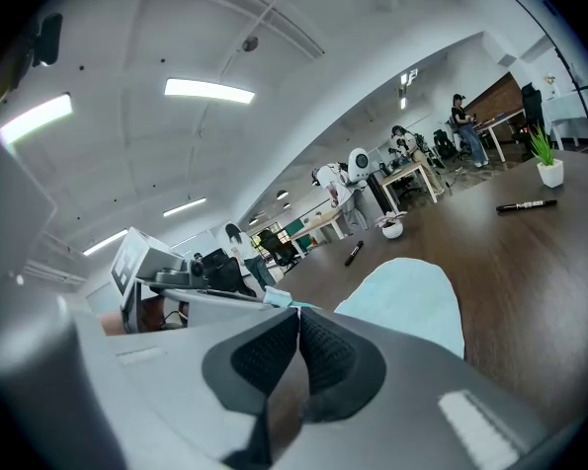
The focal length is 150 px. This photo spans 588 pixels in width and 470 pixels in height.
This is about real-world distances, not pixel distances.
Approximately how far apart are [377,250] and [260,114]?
148.79 inches

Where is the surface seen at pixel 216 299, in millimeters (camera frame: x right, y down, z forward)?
(-63, 52, 109)

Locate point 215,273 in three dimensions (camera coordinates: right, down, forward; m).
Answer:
(-0.858, 0.417, 1.520)

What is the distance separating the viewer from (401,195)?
10.124 ft

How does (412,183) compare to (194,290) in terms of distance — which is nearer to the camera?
(194,290)

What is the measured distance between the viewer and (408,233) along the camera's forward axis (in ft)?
1.187

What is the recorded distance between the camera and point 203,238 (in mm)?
4521

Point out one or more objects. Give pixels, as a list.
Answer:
- pouch [412, 296]

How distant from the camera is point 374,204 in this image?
2.338 m

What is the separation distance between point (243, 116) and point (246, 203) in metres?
2.479

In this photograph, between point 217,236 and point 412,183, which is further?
point 217,236

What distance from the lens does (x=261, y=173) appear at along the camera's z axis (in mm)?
3613

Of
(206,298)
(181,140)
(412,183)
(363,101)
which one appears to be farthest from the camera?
(412,183)

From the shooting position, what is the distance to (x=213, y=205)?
191.91 inches

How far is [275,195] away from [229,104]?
3152 mm

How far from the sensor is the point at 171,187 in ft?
10.679

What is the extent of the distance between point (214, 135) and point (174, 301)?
12.588 feet

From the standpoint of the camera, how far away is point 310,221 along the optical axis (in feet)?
8.385
